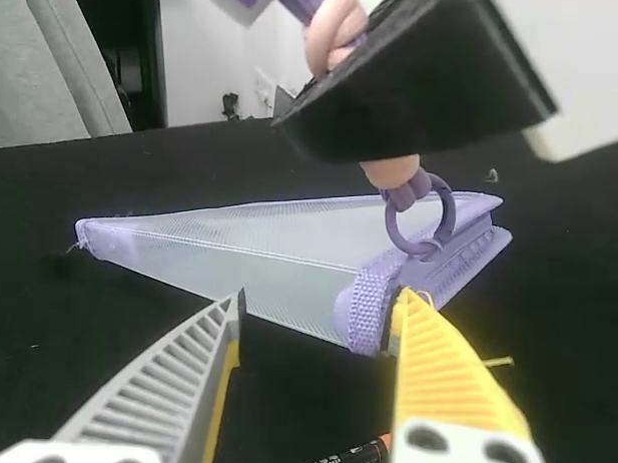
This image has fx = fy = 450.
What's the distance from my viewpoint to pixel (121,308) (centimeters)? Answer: 27.5 cm
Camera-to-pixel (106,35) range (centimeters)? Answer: 144.4 cm
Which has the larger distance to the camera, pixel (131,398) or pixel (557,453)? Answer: pixel (557,453)
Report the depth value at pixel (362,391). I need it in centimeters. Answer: 25.0 cm
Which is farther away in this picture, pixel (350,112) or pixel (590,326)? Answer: pixel (590,326)
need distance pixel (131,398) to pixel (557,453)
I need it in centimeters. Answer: 23.3 cm
